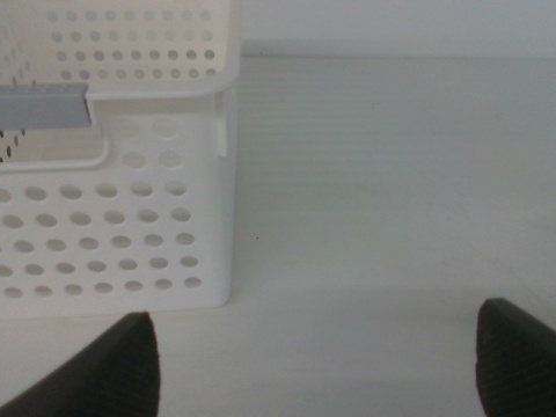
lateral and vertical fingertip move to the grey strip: Left 11 centimetres, up 3 centimetres.
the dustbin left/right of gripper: Left.
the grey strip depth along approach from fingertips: 10 centimetres.
